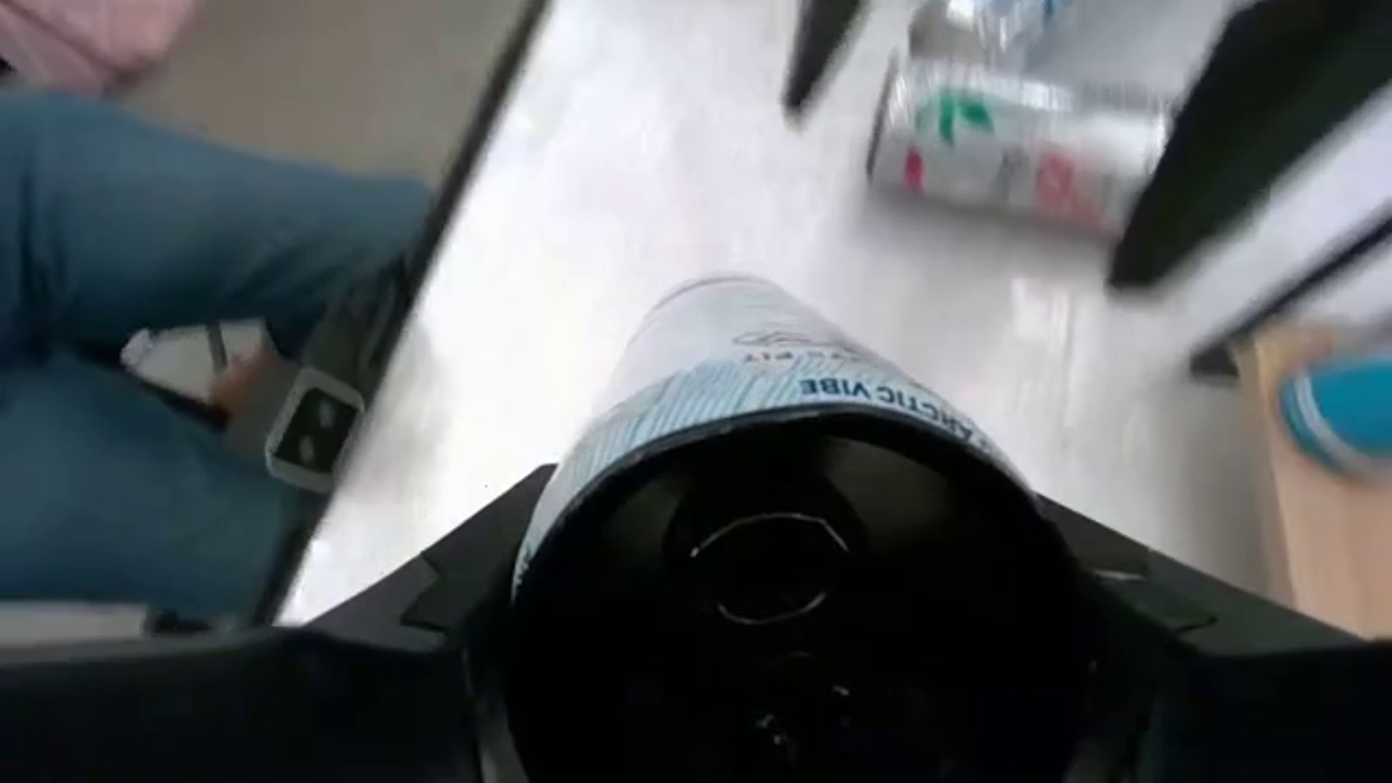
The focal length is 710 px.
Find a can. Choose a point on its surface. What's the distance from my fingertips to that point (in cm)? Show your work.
Where the fingertips would meet: pixel (759, 511), depth ≈ 10.9 cm
Can: pixel (992, 140), depth ≈ 29.3 cm
Forward = object depth − fingertip depth = 29.3 − 10.9 = 18.4 cm
Right of the fingertips ≈ 11.5 cm
Down from the fingertips ≈ -12.2 cm
Total distance = √(forward² + right² + down²) = √(18.4² + 11.5² + (-12.2)²) = 24.9 cm
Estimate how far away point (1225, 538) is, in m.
0.281
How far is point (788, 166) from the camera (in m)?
0.364
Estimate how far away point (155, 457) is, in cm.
58.2
